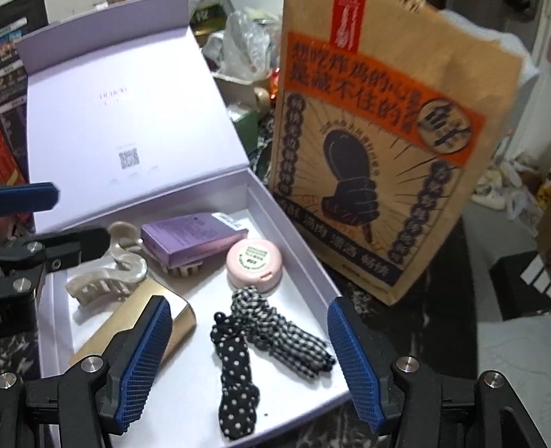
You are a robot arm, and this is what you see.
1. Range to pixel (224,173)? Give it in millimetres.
297
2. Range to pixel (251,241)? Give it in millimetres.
285
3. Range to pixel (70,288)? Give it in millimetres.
225
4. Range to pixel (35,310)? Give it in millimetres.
83
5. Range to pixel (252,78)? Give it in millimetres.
408
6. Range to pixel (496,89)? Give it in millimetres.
121
